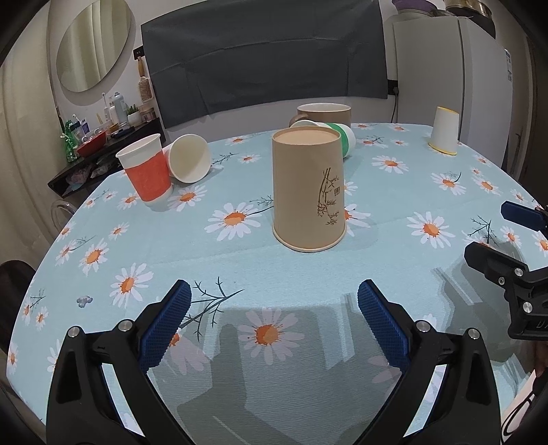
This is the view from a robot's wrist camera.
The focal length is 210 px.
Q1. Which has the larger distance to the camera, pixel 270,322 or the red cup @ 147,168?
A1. The red cup @ 147,168

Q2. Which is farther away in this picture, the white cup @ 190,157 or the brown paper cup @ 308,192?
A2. The white cup

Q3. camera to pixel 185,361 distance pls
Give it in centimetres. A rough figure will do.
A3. ~11 cm

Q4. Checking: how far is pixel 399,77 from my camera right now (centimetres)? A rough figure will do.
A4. ~77 cm

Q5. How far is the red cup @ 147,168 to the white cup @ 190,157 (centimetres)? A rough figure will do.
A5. ~8 cm

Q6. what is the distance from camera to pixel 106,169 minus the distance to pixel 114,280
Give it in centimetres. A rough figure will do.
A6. ~54 cm

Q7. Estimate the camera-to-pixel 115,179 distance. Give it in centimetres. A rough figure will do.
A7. ~42 cm

